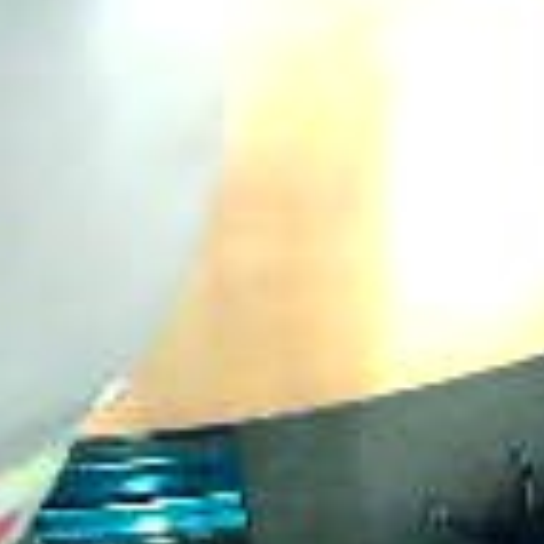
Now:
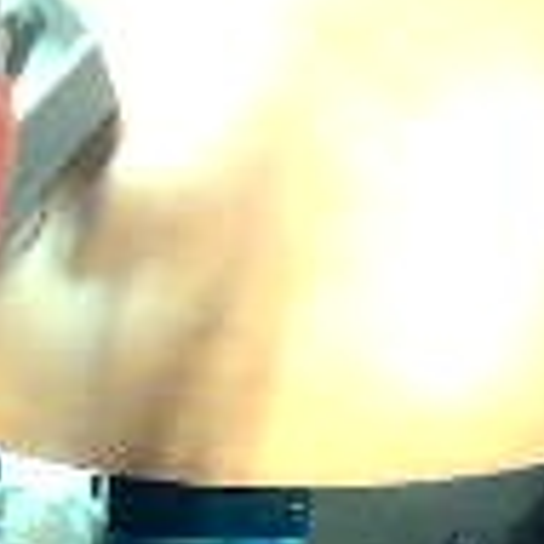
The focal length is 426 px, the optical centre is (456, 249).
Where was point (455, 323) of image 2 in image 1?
[353, 183]
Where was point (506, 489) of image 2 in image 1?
out of view
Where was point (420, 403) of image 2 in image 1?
[333, 295]
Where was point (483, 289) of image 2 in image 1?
[385, 133]
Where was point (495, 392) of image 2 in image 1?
[444, 266]
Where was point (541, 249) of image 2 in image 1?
[462, 72]
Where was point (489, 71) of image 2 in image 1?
out of view
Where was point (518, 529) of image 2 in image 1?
out of view
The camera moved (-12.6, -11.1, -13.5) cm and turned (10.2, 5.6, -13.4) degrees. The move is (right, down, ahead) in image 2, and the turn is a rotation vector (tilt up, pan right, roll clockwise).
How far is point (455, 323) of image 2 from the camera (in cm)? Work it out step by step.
Same point in image 1: (353, 183)
Lens distortion: small
Without the rotation = (353, 183) rotated by (-10.2, -5.6, 13.4) degrees = (320, 231)
Parallax in x = 320 − 455 = -135 px
Pixels from centre = 320 − 456 = -136 px
Depth = (focal length × move right − pixels from centre × move ahead) ÷ parallax = (426 × (-12.6) − (-136) × (-13.5)) ÷ (-135) = (-5367.6 − 1836) ÷ (-135) = -7203.6 ÷ (-135) = 53.4 cm
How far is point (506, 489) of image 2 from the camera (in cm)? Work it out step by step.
Same point in image 1: out of view, so can't triangulate
Depth ≈ 172.5 cm
